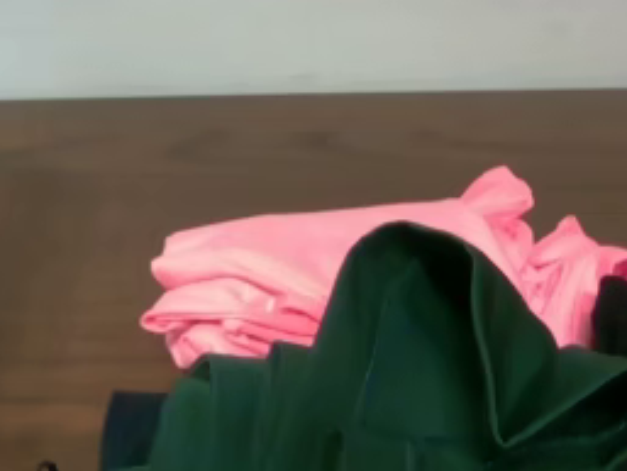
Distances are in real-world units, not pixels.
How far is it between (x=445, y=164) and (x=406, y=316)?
0.332 m

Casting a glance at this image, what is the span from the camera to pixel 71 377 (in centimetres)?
33.8

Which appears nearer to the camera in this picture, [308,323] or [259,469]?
[259,469]

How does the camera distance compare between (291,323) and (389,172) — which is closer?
(291,323)

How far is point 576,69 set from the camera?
632 millimetres

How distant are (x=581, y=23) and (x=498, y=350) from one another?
471 mm

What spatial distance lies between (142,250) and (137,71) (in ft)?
0.684

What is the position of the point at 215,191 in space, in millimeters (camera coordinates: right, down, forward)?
(-61, -27, 483)

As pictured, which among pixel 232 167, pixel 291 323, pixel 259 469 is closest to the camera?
pixel 259 469

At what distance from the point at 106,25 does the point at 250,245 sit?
0.276 m

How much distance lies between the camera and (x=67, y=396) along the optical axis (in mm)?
328

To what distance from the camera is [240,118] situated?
57.0cm

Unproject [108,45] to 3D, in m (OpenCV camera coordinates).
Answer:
(-0.150, -0.139, 0.569)

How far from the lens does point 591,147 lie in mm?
556

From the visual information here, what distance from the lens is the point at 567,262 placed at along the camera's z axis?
366mm

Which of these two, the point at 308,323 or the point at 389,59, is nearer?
the point at 308,323

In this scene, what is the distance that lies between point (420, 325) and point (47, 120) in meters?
0.426

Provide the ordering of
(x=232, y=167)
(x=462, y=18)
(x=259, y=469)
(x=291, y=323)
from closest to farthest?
1. (x=259, y=469)
2. (x=291, y=323)
3. (x=232, y=167)
4. (x=462, y=18)

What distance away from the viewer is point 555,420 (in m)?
0.209

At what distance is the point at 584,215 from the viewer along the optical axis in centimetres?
48.1

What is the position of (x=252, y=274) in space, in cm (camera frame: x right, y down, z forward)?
(-2.8, 1.7, 34.9)

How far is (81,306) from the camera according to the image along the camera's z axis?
1.246ft

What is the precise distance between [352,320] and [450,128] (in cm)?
38.6
